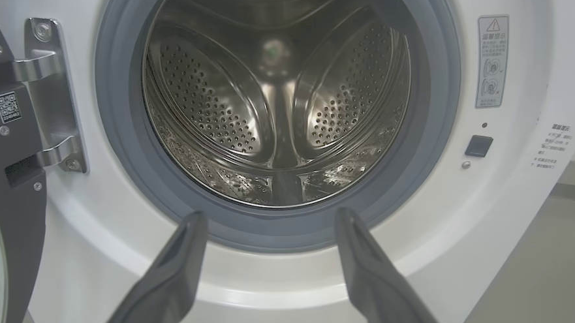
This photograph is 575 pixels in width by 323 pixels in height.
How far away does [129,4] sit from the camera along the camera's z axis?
232 mm

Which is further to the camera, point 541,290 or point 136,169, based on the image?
point 541,290

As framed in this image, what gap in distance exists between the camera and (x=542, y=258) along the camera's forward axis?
878mm

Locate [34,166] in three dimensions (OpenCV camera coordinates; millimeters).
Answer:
(-208, 4, 256)

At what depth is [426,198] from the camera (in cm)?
35.3

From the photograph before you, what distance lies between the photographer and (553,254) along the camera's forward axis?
898 mm

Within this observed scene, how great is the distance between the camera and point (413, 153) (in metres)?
0.326

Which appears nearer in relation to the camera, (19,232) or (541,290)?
(19,232)

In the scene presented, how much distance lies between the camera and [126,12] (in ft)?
0.767

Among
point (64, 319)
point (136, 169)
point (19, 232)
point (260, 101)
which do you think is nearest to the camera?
point (19, 232)

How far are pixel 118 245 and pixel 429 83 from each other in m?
0.353

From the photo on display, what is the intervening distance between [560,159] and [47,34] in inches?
18.32

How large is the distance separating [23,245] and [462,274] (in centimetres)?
45.1

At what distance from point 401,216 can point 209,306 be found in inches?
10.01

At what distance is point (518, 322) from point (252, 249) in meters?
0.667

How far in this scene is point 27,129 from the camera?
0.233 meters

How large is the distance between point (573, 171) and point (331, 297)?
1345 mm

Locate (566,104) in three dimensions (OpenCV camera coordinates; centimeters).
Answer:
(24.6, -5.1, 28.4)

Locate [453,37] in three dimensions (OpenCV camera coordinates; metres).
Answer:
(0.134, -0.100, 0.261)

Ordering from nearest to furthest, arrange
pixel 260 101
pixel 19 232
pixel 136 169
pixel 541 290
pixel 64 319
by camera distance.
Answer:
pixel 19 232 → pixel 136 169 → pixel 64 319 → pixel 260 101 → pixel 541 290

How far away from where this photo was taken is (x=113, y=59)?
0.249m

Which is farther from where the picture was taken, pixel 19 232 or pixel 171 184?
pixel 171 184

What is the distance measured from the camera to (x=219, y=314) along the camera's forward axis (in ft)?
1.338
